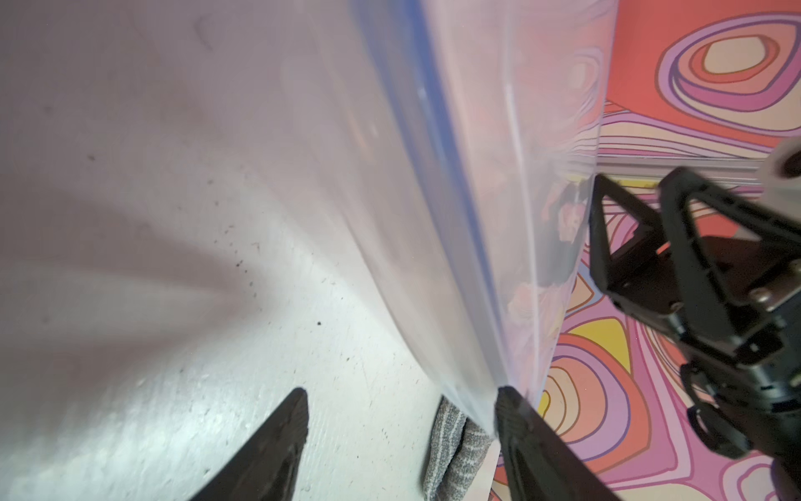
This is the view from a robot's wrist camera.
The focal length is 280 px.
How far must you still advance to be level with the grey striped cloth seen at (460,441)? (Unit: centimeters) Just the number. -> 10.3
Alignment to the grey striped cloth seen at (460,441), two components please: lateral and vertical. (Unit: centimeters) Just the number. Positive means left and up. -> -5.8, -19.7
